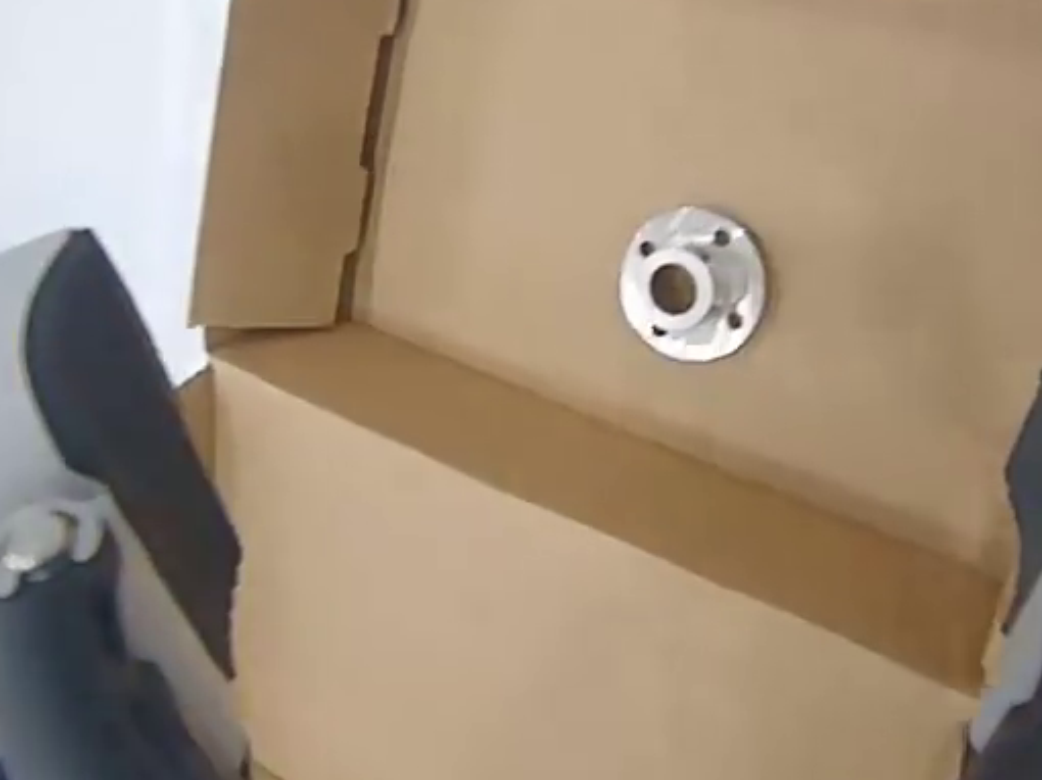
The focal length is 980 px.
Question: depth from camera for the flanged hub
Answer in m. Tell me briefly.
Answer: 0.336 meters from the camera.

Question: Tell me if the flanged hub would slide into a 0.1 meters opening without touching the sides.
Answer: yes

